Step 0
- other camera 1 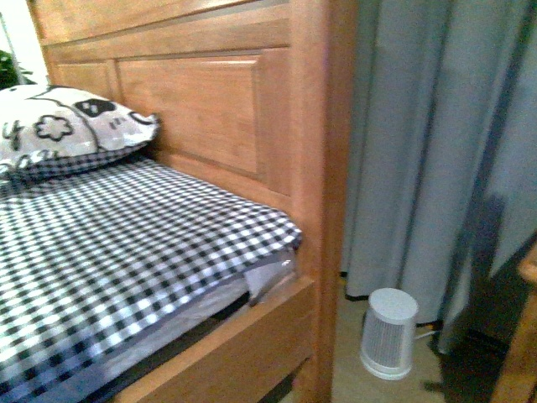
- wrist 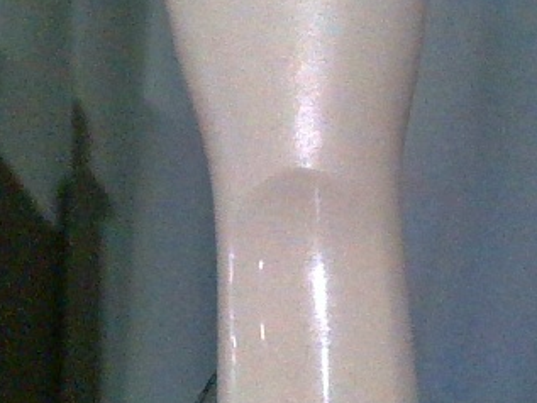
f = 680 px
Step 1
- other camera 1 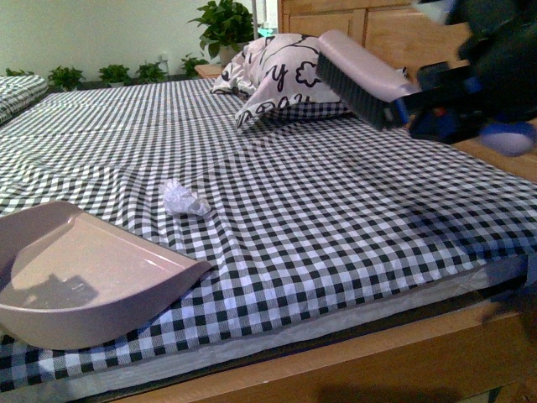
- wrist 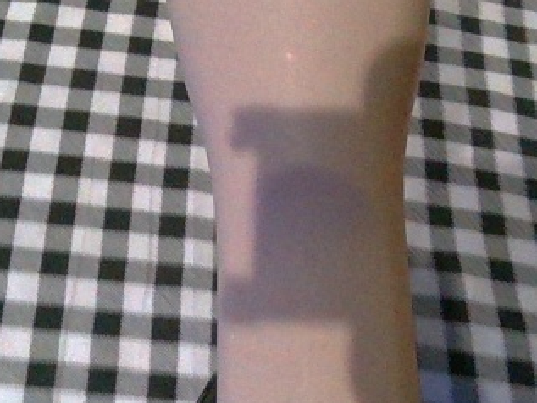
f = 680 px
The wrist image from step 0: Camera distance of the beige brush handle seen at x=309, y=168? 7.9 centimeters or so.
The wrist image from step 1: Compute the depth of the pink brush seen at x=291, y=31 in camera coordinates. I'd estimate 8.4 centimeters.
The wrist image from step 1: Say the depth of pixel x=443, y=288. 25.3 centimeters or so.
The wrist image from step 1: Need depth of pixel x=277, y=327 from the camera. Around 7.3 centimeters.
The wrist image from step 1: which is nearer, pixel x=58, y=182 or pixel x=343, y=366 Pixel x=343, y=366 is nearer.
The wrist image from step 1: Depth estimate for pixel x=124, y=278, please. Approximately 24.9 centimeters.
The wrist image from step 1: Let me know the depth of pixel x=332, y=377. I'd say 7.1 centimeters.
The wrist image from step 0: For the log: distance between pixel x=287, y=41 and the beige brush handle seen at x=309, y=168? About 1.7 centimeters apart.
